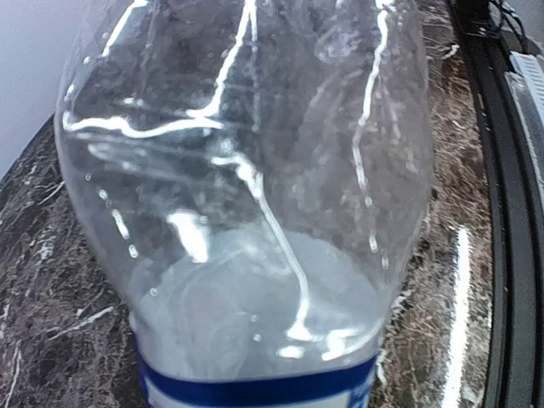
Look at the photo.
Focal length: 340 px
The spot at x=516, y=365 lies at roughly 0.191m from the camera.
The camera is separated from the spot at x=23, y=191 by 0.430m.
The real-world distance between the spot at x=4, y=1 and the spot at x=454, y=122 is approximately 0.754m.
A string stretched from the spot at x=23, y=191 to the spot at x=525, y=69 would measure 0.763m.
The distance of the spot at x=516, y=365 from the spot at x=22, y=79 is about 0.808m.
From the camera's viewpoint, the farther of the spot at x=22, y=79 and the spot at x=525, y=69 is the spot at x=22, y=79.
Looking at the spot at x=444, y=275 and the spot at x=4, y=1, the camera sits closer to the spot at x=444, y=275.
